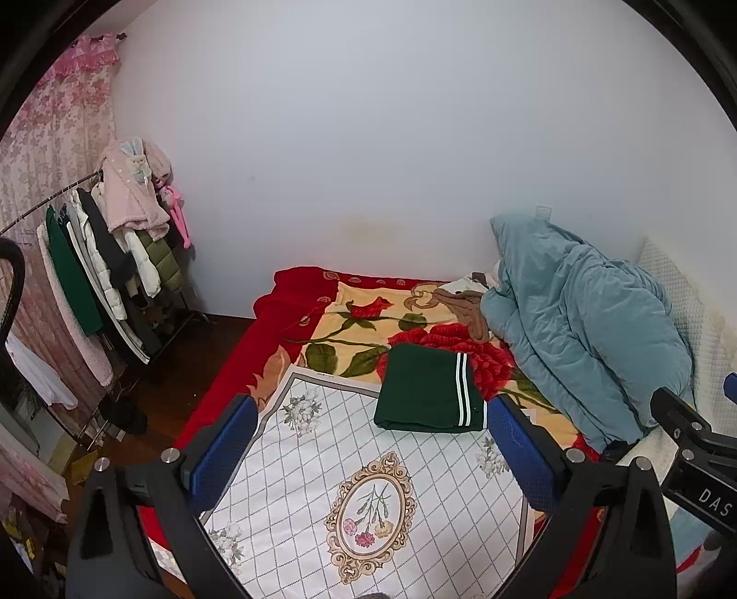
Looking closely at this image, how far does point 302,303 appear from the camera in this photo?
1196mm

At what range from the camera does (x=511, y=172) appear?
94.0cm

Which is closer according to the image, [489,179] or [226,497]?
[226,497]

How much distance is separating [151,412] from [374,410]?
131.4cm

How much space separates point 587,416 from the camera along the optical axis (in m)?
0.609

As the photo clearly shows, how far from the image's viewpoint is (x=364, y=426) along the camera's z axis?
0.742 meters

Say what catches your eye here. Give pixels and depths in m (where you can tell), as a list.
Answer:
- white patterned mat (368, 483): 0.602 m
- dark green garment (425, 389): 0.767 m
- red floral blanket (350, 322): 1.116 m
- clothes rack (107, 259)

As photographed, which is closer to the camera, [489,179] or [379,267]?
[489,179]

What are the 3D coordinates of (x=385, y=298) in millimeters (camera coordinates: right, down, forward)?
(67, -65, 1234)

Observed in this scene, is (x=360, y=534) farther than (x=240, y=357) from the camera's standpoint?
No

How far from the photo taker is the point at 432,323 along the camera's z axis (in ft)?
3.583

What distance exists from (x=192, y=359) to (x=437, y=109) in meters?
1.837

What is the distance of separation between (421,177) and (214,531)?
4.512 feet

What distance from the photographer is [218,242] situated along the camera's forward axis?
4.636 feet

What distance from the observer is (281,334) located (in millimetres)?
1045

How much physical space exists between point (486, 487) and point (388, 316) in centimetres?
74.3

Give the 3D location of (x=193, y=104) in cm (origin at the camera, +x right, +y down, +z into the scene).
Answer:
(-88.4, -104.4, 90.1)

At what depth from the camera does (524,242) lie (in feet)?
2.958
